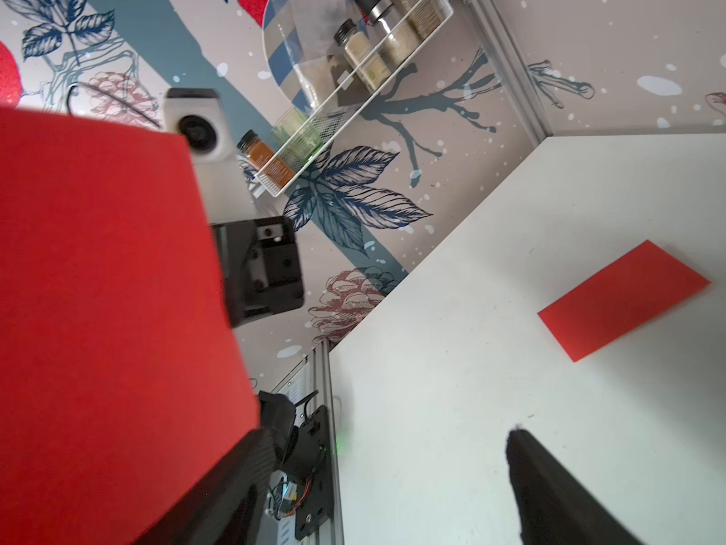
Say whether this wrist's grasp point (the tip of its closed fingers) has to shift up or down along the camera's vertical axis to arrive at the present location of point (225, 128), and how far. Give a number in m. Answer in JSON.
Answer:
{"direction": "up", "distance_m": 0.131}

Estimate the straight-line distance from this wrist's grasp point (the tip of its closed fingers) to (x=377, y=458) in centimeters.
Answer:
41.0

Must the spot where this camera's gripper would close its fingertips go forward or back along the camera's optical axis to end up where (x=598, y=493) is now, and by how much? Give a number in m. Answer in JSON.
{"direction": "forward", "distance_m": 0.155}

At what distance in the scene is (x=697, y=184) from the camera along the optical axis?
1.140 feet

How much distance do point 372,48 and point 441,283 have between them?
0.417 metres

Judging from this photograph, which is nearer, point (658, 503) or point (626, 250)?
point (658, 503)

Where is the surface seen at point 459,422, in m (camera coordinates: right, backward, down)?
(0.127, -0.389, 0.180)

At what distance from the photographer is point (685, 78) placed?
15.88 inches

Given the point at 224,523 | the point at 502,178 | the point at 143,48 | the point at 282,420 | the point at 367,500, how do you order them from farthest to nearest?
the point at 502,178 > the point at 143,48 > the point at 282,420 > the point at 367,500 > the point at 224,523

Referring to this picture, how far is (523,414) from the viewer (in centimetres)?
33.7

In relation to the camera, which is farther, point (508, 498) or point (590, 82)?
point (590, 82)

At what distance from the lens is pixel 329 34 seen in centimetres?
53.2

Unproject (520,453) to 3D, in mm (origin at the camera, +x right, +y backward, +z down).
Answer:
(46, -85, 48)

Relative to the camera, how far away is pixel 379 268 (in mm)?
792

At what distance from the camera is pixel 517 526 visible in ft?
0.917

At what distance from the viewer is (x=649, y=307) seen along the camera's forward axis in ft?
0.987

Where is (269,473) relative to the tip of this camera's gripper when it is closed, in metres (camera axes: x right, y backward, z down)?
(-0.043, -0.026, 0.022)

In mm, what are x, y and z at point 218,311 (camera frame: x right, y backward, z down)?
(-67, -149, 17)

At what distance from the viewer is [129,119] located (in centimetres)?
61.8

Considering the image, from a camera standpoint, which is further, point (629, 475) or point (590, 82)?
point (590, 82)

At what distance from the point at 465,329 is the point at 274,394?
328 millimetres

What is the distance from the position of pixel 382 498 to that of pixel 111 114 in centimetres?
77.4

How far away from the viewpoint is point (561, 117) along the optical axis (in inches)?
25.35

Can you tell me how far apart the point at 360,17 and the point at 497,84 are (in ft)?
1.131

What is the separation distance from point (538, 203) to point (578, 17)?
11.30 inches

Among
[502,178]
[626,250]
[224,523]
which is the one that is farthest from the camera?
[502,178]

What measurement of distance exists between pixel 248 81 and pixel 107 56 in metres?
0.236
